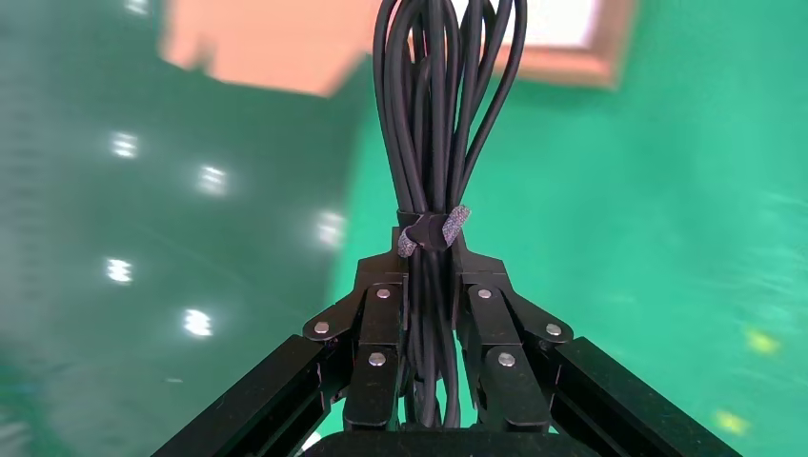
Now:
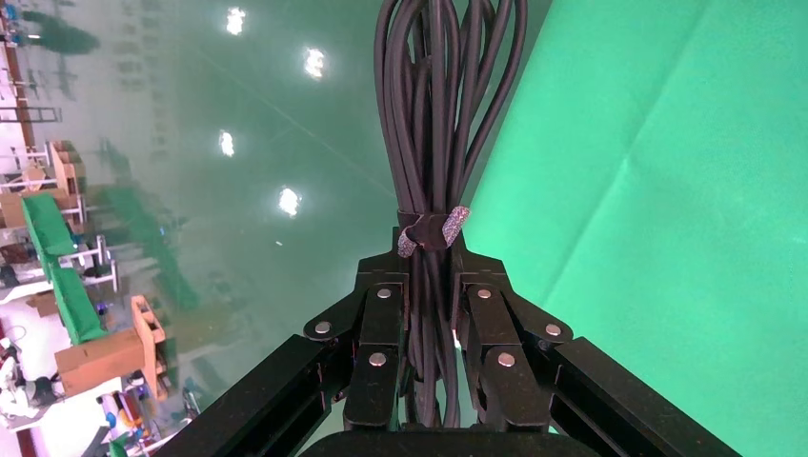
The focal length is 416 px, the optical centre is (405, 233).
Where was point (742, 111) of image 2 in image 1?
[566, 261]
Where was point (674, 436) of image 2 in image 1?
on the gripper
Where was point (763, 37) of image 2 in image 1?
[564, 205]
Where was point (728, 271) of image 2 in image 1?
hidden
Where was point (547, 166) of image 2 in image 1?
hidden
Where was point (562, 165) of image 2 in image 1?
hidden
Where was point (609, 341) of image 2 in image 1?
out of view
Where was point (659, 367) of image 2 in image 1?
out of view
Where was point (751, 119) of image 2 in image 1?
[574, 267]
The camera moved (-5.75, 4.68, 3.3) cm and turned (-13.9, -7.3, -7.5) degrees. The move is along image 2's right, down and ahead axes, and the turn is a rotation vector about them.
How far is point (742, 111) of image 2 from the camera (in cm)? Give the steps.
Match in image 1: (566, 261)
Lens distortion: small
Corrected for the turn = (566, 261) rotated by (13.9, 7.3, 7.5) degrees = (633, 184)
Parallax in x = 633 − 742 = -109 px
Pixels from centre = 633 − 405 = 228 px
Depth = (focal length × move right − pixels from centre × move ahead) ÷ parallax = (416 × (-5.75) − 228 × 3.3) ÷ (-109) = (-2392 − 752.4) ÷ (-109) = -3144.4 ÷ (-109) = 28.8 cm
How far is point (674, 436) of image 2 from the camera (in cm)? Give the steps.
Match in image 1: it moves with the camera, so can't triangulate
Depth ≈ 7.7 cm
